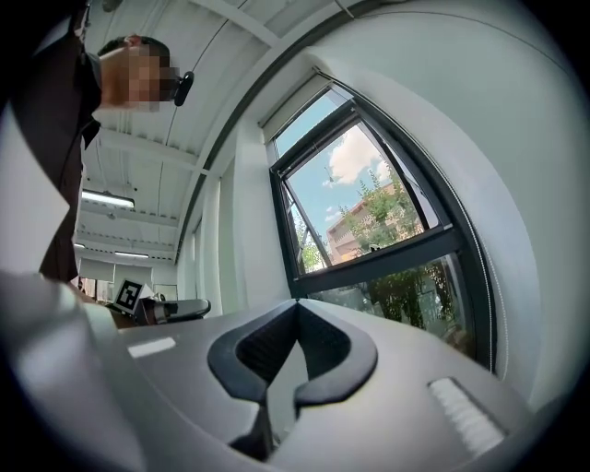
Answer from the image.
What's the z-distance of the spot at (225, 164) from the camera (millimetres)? 1463 millimetres.
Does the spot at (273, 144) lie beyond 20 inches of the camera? Yes.
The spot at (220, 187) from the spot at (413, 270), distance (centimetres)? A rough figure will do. 191 centimetres.
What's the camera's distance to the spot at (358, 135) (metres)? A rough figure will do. 0.71 metres.
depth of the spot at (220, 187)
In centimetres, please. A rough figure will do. 152 centimetres.
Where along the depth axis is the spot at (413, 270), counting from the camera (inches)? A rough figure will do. 18 inches.
